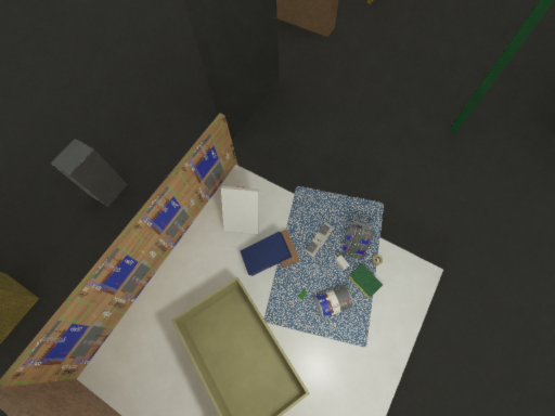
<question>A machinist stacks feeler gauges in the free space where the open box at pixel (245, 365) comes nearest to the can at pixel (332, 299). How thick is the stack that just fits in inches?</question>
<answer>6.2 in</answer>
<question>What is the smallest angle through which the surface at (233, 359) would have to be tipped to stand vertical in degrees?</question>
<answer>90 deg</answer>
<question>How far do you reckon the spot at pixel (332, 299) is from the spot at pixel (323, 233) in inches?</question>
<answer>9.8 in</answer>
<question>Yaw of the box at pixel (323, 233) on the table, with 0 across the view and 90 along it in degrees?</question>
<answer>54 deg</answer>
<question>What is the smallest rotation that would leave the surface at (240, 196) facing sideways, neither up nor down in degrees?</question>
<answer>33 deg</answer>
